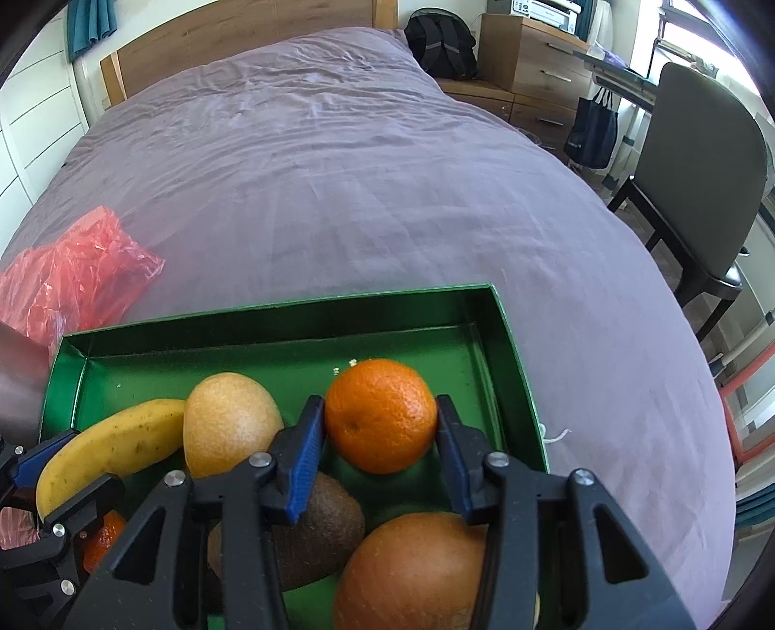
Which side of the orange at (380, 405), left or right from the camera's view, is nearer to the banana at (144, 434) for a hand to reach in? Left.
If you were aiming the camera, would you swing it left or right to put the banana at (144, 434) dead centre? Left.
